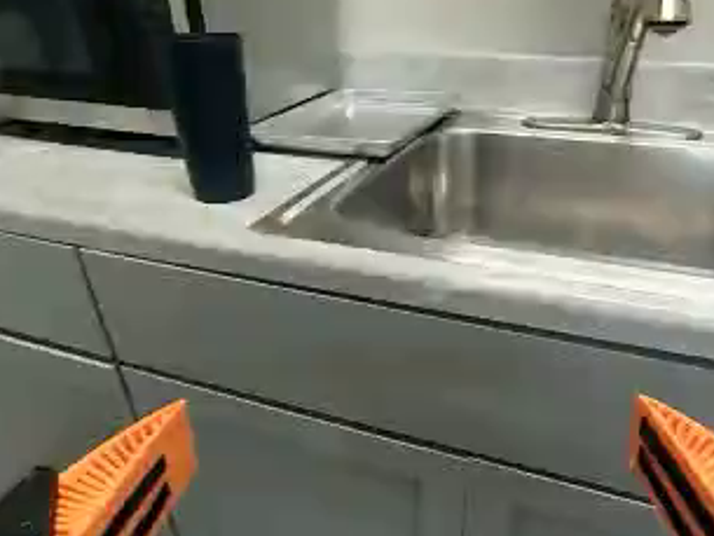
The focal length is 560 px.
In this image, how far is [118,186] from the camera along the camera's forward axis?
27.56 inches

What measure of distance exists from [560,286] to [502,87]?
1.998ft

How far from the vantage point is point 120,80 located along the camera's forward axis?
77.0 cm

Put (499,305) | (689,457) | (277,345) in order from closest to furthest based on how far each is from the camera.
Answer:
(689,457), (499,305), (277,345)

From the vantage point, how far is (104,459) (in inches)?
5.86

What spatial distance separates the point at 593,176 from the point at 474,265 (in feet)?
1.47

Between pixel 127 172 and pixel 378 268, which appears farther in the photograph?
pixel 127 172

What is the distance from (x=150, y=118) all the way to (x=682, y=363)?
2.266ft

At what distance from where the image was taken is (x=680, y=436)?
0.14 metres

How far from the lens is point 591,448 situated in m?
0.48

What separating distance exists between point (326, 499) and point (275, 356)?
7.85 inches

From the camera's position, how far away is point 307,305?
53.8cm

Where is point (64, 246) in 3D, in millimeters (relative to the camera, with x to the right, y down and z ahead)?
(-319, -22, 646)

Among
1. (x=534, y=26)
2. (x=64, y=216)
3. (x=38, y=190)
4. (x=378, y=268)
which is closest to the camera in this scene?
(x=378, y=268)

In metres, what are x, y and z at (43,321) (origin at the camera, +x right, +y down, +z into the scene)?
(-0.389, 0.069, 0.733)

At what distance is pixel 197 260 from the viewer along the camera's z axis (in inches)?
22.57

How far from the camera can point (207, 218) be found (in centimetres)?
60.0

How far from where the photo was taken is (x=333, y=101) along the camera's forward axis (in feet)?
3.31

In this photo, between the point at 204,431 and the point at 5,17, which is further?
the point at 5,17

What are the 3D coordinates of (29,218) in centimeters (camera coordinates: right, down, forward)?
(-35.8, -5.3, 65.1)

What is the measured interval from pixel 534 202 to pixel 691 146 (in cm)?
23.2

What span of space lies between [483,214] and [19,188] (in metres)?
0.64

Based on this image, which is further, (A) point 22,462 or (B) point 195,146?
(A) point 22,462
